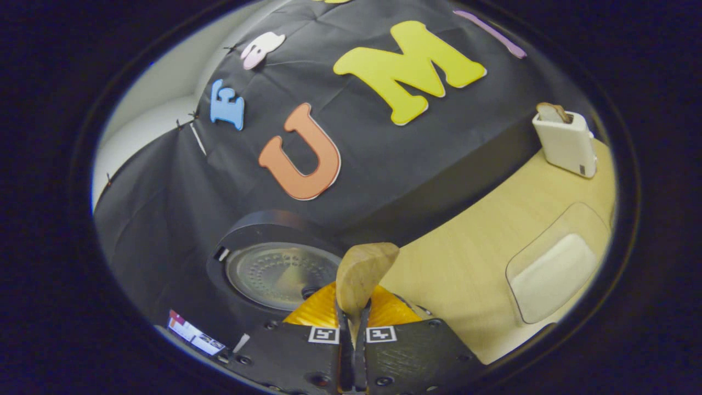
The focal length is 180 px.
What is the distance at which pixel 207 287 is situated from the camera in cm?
51.6

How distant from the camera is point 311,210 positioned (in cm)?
68.4

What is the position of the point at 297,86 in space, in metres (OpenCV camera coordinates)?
(-0.161, -0.468, 0.430)

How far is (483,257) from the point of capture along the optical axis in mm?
324

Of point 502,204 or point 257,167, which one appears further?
point 257,167

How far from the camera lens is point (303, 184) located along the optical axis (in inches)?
24.84

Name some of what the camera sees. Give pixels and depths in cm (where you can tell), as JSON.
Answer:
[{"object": "rice container", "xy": [551, 276]}, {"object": "spoon", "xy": [362, 274], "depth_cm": 9.7}, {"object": "white toaster", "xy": [565, 142]}, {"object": "lid", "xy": [279, 274]}]

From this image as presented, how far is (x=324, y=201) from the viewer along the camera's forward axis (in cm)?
64.6

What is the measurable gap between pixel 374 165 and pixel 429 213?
0.856ft

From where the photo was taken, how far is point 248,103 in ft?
1.65

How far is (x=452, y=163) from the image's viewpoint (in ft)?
1.44

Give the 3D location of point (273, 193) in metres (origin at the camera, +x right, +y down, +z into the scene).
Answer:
(-0.302, -0.095, 0.698)

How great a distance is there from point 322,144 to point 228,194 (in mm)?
610

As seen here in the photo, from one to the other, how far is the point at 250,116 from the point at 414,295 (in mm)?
884

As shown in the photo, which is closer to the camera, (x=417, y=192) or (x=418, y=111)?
(x=418, y=111)

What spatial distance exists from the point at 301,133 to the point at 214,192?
0.61 meters

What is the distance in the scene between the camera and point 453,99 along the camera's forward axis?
1.067 ft

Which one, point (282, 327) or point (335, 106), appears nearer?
point (282, 327)
